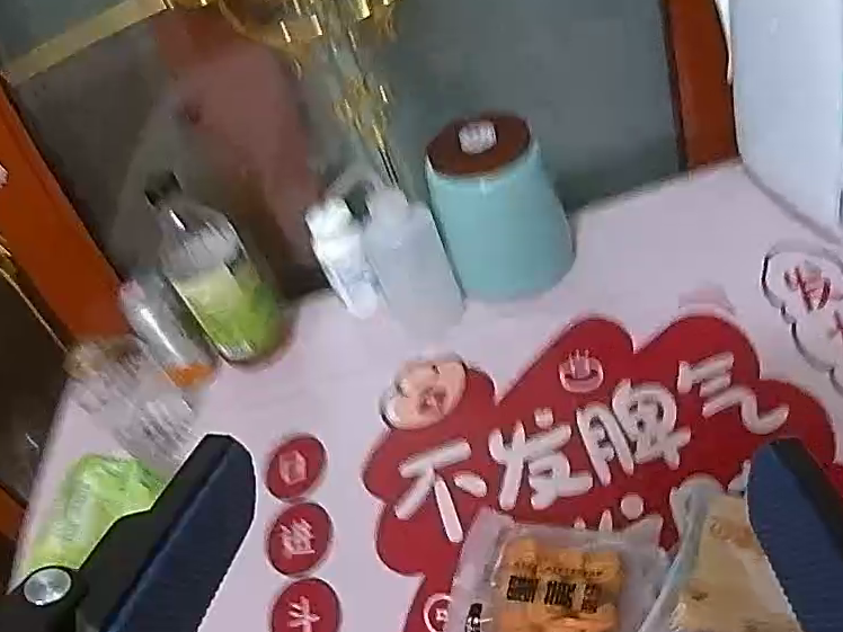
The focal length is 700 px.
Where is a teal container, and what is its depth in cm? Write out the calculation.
Pixel: (500, 220)
Endpoints: (464, 121), (531, 297)
Apparent span = sqrt((531 - 464)**2 + (297 - 121)**2) = 188 px
Physical span ~ 16.6 cm
Distance from the camera = focal length * physical span / apparent span = 700 * 16.6 / 188 = 61.8 cm
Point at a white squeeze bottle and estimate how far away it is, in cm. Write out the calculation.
Pixel: (407, 255)
Endpoints: (374, 274), (443, 248)
Apparent span = sqrt((443 - 374)**2 + (274 - 248)**2) = 74 px
Physical span ~ 6.2 cm
Distance from the camera = focal length * physical span / apparent span = 700 * 6.2 / 74 = 58.6 cm
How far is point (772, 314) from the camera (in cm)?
53.6
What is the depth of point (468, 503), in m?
0.47
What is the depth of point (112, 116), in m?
0.57
